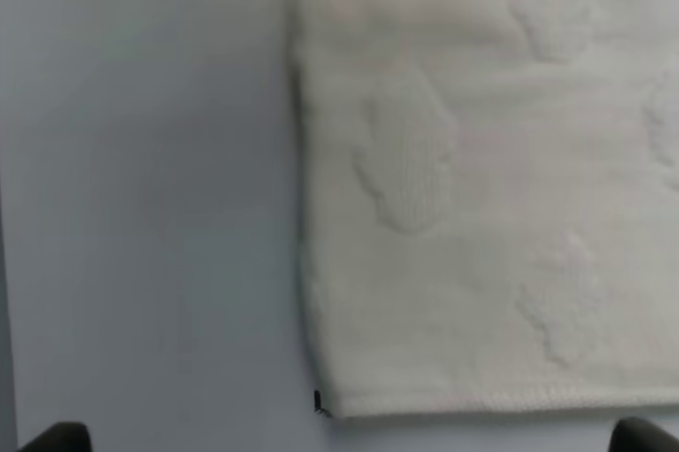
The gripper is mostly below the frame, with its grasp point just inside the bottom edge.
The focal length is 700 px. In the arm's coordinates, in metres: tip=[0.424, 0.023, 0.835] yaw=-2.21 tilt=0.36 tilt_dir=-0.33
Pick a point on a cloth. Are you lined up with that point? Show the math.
Cloth: at (500, 130)
Spot straight below the gripper: (361, 345)
Offset right in the image ~ 0.041 m
Offset up in the image ~ 0.067 m
Image right, in the arm's axes = (cos(yaw), sin(yaw)) = (cos(-2.21), sin(-2.21)) = (-0.597, -0.803)
Image up, in the arm's axes = (-sin(yaw), cos(yaw)) = (0.803, -0.597)
Move = offset right * image right + offset up * image up = 0.041 * (-0.597, -0.803) + 0.067 * (0.803, -0.597) = (0.029, -0.073) m
Target = tip + move = (0.424, 0.023) + (0.029, -0.073) = (0.453, -0.050) m
Distance to move = sqrt(0.029**2 + (-0.073)**2) = 0.079 m
Lined up (within 0.02 m)? 0.079 >= 0.02, so no
